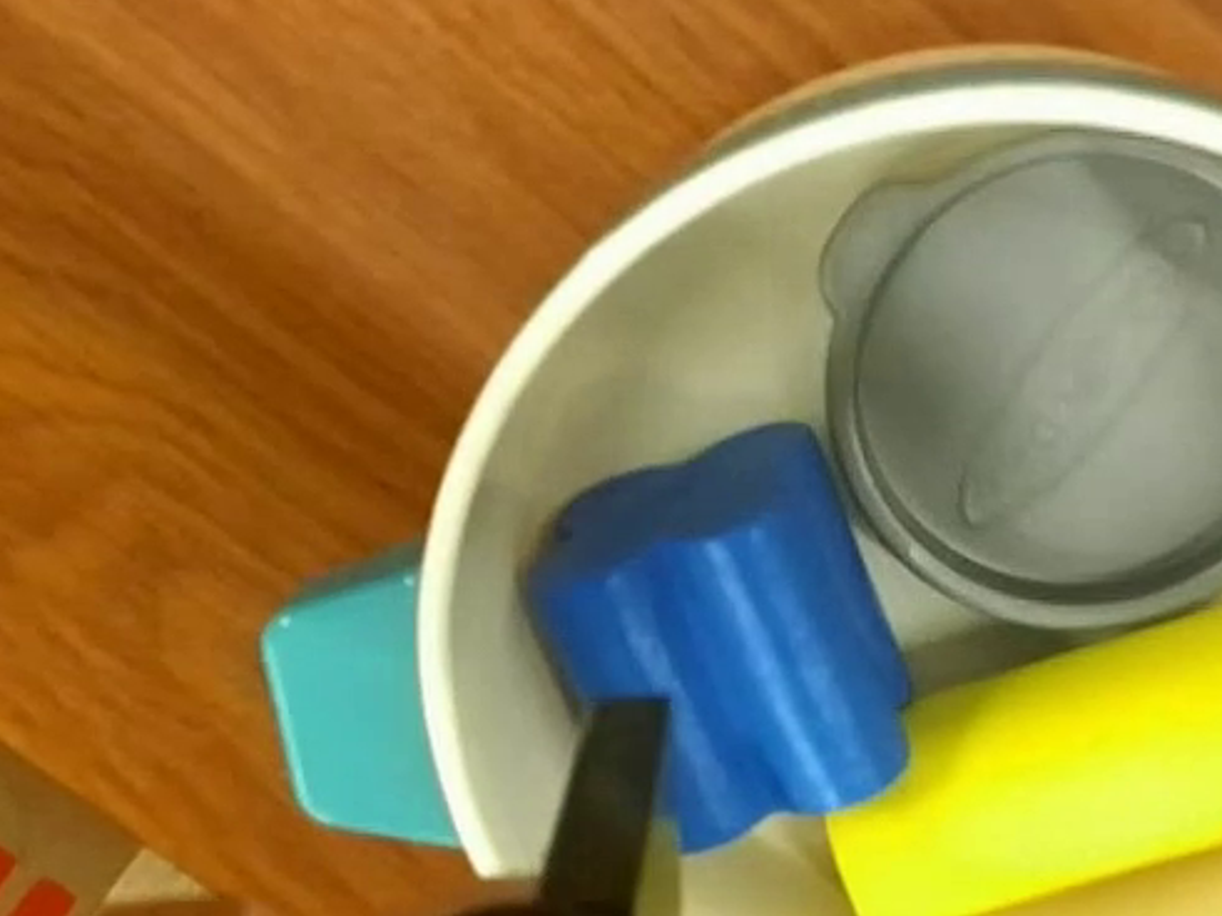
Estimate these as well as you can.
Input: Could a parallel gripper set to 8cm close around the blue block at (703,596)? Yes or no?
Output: yes
